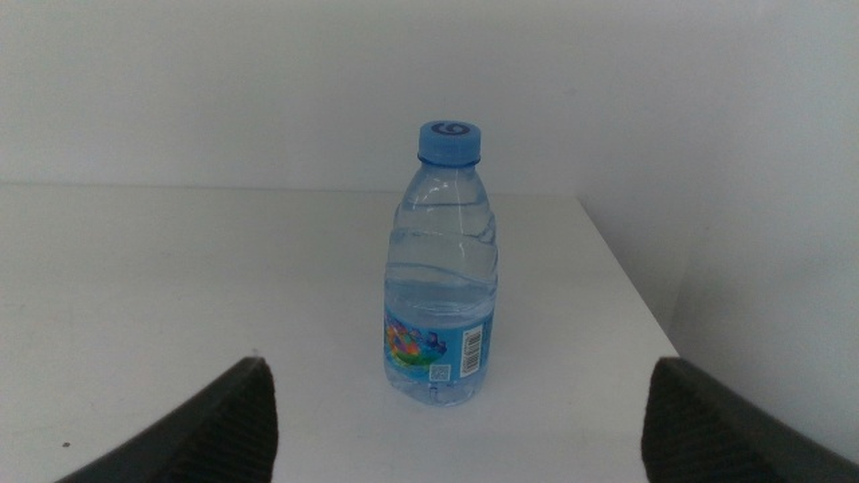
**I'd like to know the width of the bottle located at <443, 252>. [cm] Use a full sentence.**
The span of the bottle located at <443, 252> from edge to edge is 6.1cm.

